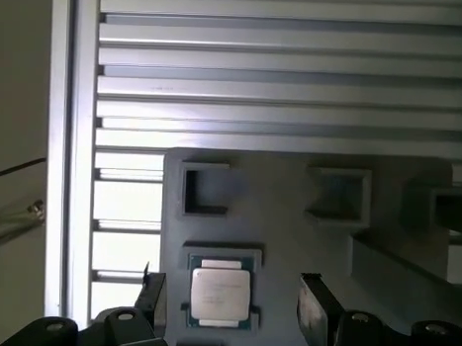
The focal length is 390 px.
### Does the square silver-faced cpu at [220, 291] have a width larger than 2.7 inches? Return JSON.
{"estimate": false}

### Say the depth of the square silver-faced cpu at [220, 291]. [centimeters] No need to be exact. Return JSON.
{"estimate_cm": 28}

